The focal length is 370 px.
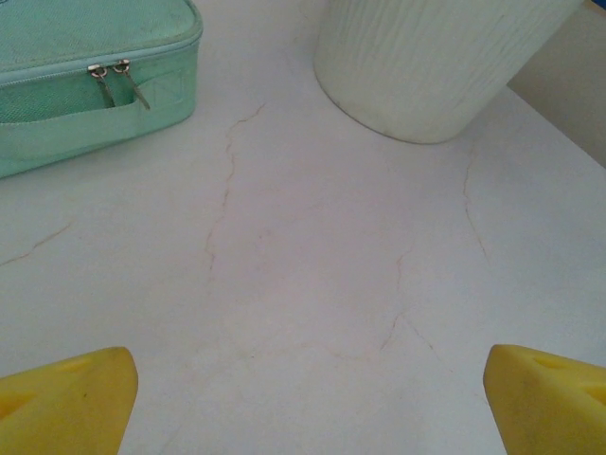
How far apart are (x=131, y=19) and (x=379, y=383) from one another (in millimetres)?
335

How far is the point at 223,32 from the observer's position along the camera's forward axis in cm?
45.8

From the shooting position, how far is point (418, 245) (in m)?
0.353

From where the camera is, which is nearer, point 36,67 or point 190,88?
point 36,67

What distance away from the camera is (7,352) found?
0.726ft

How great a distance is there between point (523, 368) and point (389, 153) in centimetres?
35.9

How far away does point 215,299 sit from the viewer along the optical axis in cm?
27.3

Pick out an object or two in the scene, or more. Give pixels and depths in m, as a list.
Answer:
- mint green zipped case (76, 85): 0.252 m

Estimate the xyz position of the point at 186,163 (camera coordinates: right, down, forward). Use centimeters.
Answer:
(-10.5, -5.7, 33.3)

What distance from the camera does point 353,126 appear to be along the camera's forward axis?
0.423 meters

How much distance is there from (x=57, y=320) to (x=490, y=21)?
40.3 centimetres

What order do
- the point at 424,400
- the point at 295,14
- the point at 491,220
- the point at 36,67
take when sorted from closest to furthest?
the point at 36,67
the point at 424,400
the point at 491,220
the point at 295,14

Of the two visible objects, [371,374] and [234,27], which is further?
[234,27]

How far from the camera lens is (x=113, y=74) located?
264mm

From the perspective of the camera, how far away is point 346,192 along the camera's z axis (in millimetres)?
365

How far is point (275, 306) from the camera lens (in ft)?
0.927

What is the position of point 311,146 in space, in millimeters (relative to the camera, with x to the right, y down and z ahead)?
(8, -84, 388)

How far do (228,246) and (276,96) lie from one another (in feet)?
0.666
